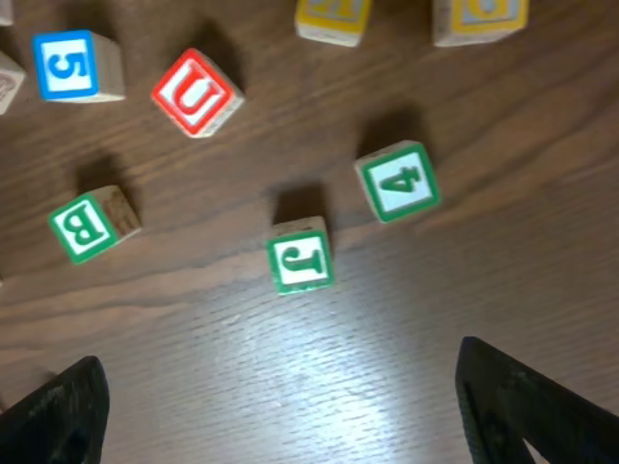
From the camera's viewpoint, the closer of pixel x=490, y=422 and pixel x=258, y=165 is pixel x=490, y=422.
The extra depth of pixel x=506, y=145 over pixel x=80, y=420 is 15 cm.
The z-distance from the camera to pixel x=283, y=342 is 25 cm.
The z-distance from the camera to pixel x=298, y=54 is 22 cm.
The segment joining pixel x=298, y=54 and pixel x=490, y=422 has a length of 19 cm.
